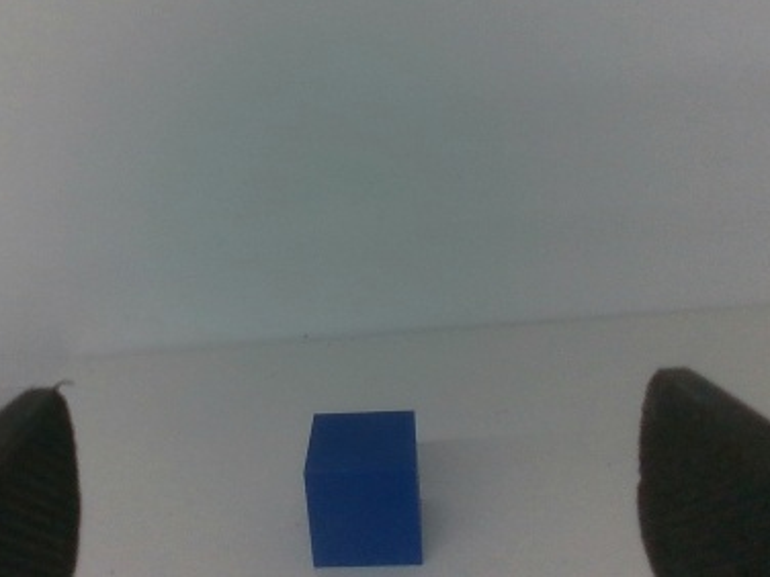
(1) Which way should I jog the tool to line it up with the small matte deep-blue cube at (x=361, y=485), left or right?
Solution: Right
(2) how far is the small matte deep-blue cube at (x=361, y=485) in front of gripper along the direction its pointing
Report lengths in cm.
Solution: 24.1 centimeters
